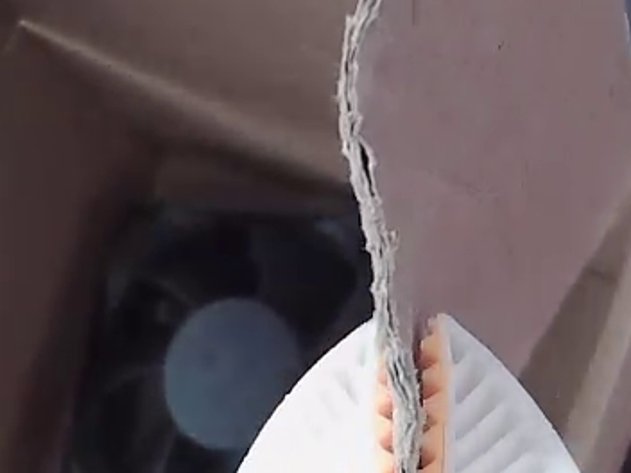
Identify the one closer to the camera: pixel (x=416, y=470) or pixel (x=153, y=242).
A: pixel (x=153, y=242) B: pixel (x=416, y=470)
B

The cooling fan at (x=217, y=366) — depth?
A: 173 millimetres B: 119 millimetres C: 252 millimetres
C

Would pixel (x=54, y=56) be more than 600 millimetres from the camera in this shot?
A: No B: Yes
A

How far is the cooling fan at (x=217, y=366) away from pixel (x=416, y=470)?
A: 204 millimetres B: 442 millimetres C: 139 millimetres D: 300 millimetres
C

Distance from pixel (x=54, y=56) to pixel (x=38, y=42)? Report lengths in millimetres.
8 millimetres

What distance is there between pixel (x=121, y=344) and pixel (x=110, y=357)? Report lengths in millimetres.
6 millimetres

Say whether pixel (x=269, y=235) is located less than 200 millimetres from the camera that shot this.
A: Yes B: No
B

